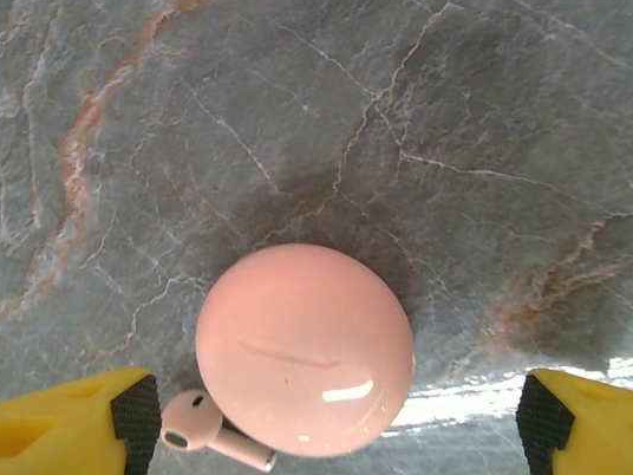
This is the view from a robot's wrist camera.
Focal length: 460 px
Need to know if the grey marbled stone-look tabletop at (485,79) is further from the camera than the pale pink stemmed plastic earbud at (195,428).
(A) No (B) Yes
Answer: A
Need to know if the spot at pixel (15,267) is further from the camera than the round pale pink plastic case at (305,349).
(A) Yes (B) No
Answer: A
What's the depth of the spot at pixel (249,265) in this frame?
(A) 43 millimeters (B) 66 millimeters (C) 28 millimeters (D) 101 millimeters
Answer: D
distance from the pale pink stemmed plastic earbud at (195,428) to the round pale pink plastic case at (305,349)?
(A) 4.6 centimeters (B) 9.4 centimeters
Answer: A
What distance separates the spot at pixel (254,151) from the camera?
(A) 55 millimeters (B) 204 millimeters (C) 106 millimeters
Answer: C
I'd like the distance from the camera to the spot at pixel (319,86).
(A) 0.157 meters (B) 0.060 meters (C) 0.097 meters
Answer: C
